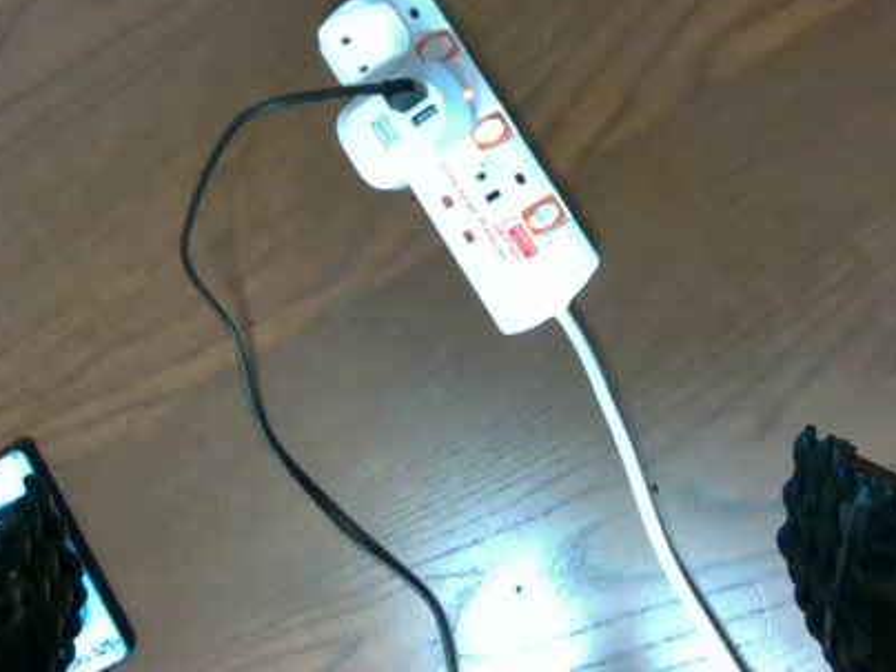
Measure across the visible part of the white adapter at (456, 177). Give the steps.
Actual span ≈ 20.3 cm
Edge pixels: (343, 5), (549, 319)
Span in the image = √((549 - 343)² + (319 - 5)²) = 376 px
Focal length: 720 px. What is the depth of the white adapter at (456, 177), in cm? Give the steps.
Depth = focal length × actual span / span in the image = 720 × 20.3 / 376 = 38.9 cm
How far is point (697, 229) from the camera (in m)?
0.391
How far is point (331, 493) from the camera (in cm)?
44.1
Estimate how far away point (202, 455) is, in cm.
45.8
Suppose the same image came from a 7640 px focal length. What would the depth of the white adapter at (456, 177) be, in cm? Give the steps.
Depth = focal length × actual span / span in the image = 7640 × 20.3 / 376 = 412.5 cm
